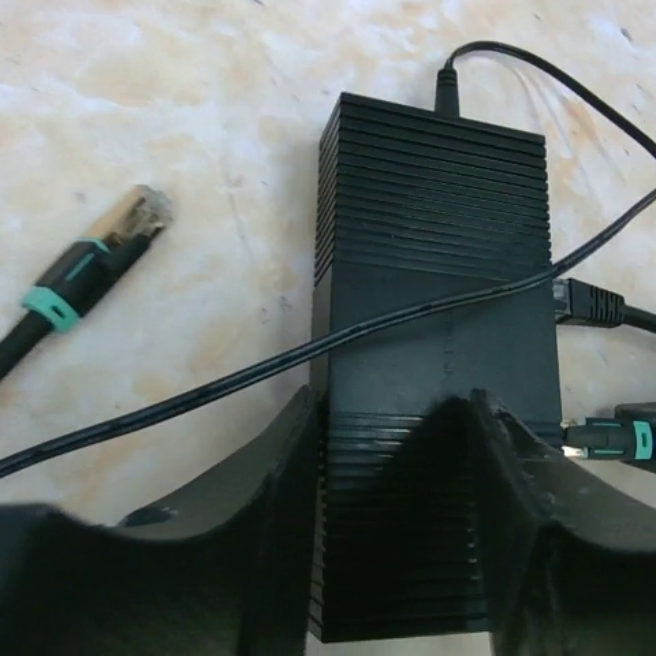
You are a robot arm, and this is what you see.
> What width must the gripper clear to close on the small connector near (105,252)?
0.013 m
> What's the distance from my viewpoint to the small connector near (105,252)?
A. 0.274 m B. 0.145 m
B. 0.145 m
> Tell me the distance from the viewpoint to the power adapter near (431,185).
A. 0.053 m B. 0.093 m C. 0.163 m D. 0.030 m
C. 0.163 m
